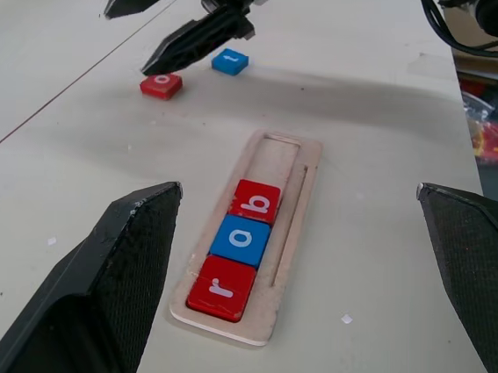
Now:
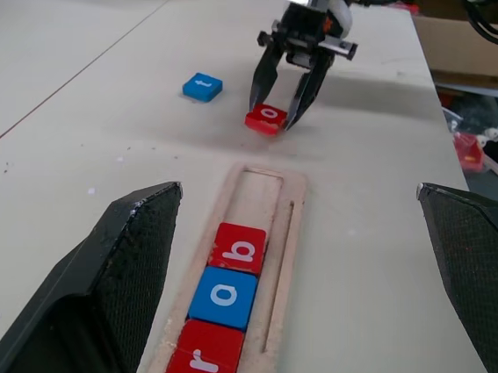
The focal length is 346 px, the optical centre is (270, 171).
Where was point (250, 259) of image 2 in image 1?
[265, 211]
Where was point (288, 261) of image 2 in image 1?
[299, 215]
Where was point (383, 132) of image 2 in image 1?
[398, 109]
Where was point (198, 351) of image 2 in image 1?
[216, 280]
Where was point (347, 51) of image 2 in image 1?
moved
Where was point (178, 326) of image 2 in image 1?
[200, 260]
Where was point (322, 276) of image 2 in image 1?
[329, 229]
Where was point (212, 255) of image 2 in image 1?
[232, 205]
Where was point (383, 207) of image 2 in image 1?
[391, 175]
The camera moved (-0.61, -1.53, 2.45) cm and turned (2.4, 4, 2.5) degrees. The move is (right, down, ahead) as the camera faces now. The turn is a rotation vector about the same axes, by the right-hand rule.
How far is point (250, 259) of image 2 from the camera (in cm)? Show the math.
In image 1: (265, 211)
Lens distortion: small
Without the rotation = (265, 211) rotated by (-2.4, -4, -2.5) degrees = (243, 227)
Disparity in y = 227 − 259 = -32 px
Pixels from centre = 227 − 171 = 56 px
Depth = (focal length × move down − pixels from centre × move ahead) ÷ disparity = (346 × (-1.53) − 56 × 2.45) ÷ (-32) = (-529.38 − 137.2) ÷ (-32) = -666.58 ÷ (-32) = 20.8 cm
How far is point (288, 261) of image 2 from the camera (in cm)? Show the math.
In image 1: (299, 215)
Lens distortion: small
Without the rotation = (299, 215) rotated by (-2.4, -4, -2.5) degrees = (277, 229)
Disparity in y = 229 − 261 = -32 px
Pixels from centre = 229 − 171 = 58 px
Depth = (focal length × move down − pixels from centre × move ahead) ÷ disparity = (346 × (-1.53) − 58 × 2.45) ÷ (-32) = (-529.38 − 142.1) ÷ (-32) = -671.48 ÷ (-32) = 21.0 cm
